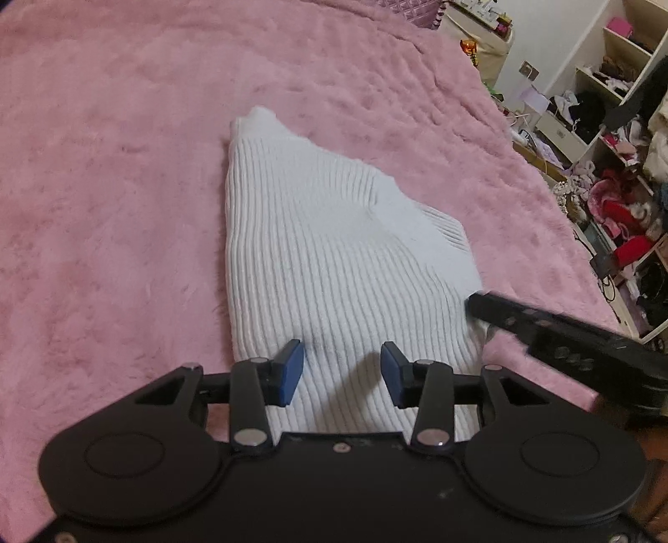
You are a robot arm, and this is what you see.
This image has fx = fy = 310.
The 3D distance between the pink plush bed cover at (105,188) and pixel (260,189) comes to 13.3 centimetres.
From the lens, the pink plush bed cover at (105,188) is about 19.0 centimetres away.
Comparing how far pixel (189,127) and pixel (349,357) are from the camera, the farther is pixel (189,127).
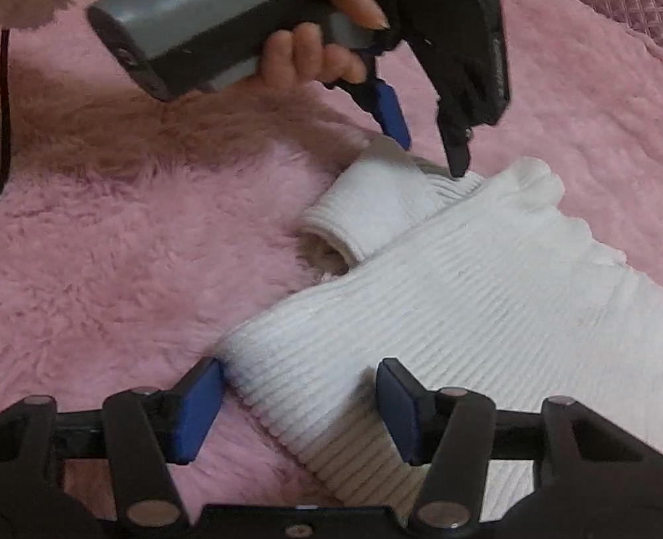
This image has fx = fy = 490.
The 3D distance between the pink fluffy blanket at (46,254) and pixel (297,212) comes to 11.7 centimetres.
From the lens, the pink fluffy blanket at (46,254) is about 15.7 centimetres away.
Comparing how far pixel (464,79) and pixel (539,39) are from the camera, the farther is pixel (539,39).
